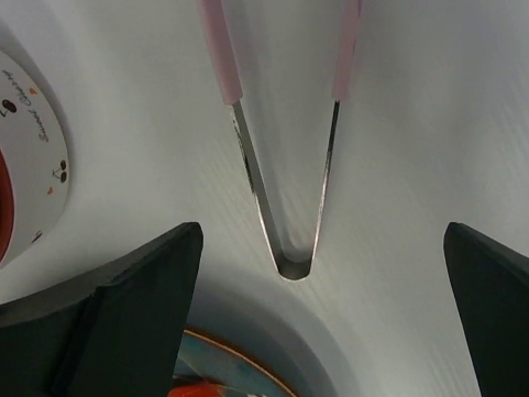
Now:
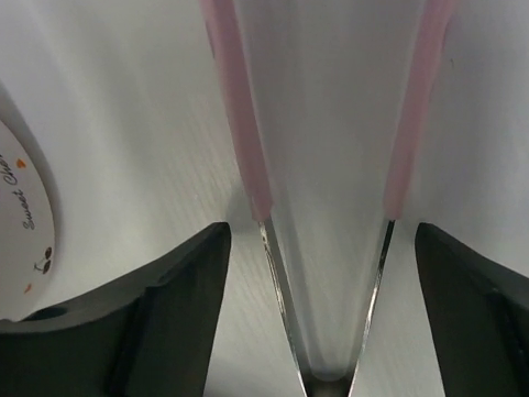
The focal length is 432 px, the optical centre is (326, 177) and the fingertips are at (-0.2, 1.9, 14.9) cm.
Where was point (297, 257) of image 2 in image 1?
[263, 147]
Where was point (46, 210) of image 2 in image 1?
[57, 130]
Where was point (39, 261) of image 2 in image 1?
[56, 169]
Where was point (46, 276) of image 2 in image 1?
[65, 185]
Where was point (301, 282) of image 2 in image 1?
[270, 170]
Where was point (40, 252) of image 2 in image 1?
[56, 162]
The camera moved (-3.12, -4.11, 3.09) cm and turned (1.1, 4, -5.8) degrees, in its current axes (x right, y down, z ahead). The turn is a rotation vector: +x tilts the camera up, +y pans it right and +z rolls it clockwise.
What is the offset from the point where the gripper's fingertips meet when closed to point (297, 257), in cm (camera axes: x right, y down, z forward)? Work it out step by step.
Match in image 1: (263, 147)
Lens distortion: small
Without the rotation = (263, 147) rotated by (-1.1, -4, 5.8) degrees = (235, 147)
Shift in y = 147 − 257 = -110 px
Pixels from centre = 147 − 177 = -30 px
Depth = (focal length × move down − pixels from centre × move ahead) / shift = (432 × (-4.11) − (-30) × 3.09) / (-110) = (-1775.52 − (-92.7)) / (-110) = -1682.82 / (-110) = 15.3 cm
Right of the camera = (x − centre x) × depth / focal length = (297 − 326) × 15.3 / 432 = -1.0 cm
Down from the camera = (y − centre y) × depth / focal length = (257 − 177) × 15.3 / 432 = 2.8 cm
From the fingertips = (right, down, depth) − fingertips = (-1.0, 2.8, 15.3) − (-0.2, 1.9, 14.9) = (-0.8, 0.9, 0.4) cm
If I closed now, would that point be between the fingertips? yes
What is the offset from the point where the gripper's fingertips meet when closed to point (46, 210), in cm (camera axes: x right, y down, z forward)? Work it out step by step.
Match in image 1: (57, 130)
Lens distortion: small
Without the rotation = (57, 130) rotated by (-1.1, -4, 5.8) degrees = (20, 107)
Shift in y = 107 − 210 = -103 px
Pixels from centre = 107 − 177 = -70 px
Depth = (focal length × move down − pixels from centre × move ahead) / shift = (432 × (-4.11) − (-70) × 3.09) / (-103) = (-1775.52 − (-216.3)) / (-103) = -1559.22 / (-103) = 15.1 cm
Right of the camera = (x − centre x) × depth / focal length = (46 − 326) × 15.1 / 432 = -9.8 cm
Down from the camera = (y − centre y) × depth / focal length = (210 − 177) × 15.1 / 432 = 1.2 cm
From the fingertips = (right, down, depth) − fingertips = (-9.8, 1.2, 15.1) − (-0.2, 1.9, 14.9) = (-9.6, -0.7, 0.2) cm
If I closed now, would that point be between the fingertips? no
